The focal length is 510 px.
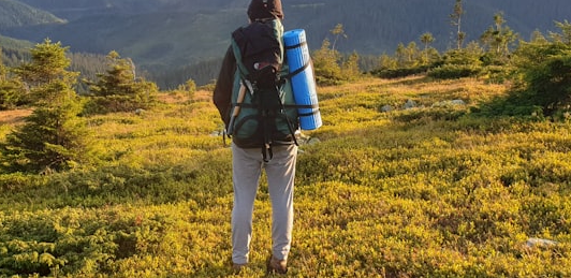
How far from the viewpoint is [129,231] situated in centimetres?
897

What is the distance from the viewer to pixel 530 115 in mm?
15357

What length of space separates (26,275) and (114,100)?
29.2 metres

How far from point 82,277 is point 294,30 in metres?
4.97

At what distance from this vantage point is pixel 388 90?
99.9 feet

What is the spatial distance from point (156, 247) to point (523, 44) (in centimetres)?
1373

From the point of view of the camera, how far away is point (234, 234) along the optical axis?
7.75 m

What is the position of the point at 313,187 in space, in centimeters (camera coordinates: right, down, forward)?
(63, 108, 1157)

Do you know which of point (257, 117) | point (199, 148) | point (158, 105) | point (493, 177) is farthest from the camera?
point (158, 105)

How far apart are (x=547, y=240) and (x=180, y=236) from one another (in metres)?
6.06

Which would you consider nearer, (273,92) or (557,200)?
(273,92)

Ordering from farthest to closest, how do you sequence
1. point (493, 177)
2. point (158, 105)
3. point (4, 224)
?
point (158, 105), point (493, 177), point (4, 224)

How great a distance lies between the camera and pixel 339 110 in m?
23.8

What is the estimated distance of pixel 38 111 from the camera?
12442 millimetres

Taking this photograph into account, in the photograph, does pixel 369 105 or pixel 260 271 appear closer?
pixel 260 271

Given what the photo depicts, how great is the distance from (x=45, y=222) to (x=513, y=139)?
1138cm

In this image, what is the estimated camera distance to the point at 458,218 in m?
9.26

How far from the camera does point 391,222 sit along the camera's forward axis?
921 cm

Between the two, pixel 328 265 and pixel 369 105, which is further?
pixel 369 105

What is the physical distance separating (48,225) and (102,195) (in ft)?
9.80

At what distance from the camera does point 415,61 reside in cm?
5417

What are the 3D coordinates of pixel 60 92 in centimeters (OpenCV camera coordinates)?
(-636, -131, 1420)

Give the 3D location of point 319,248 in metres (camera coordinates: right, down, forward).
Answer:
(0.55, 1.78, 8.40)
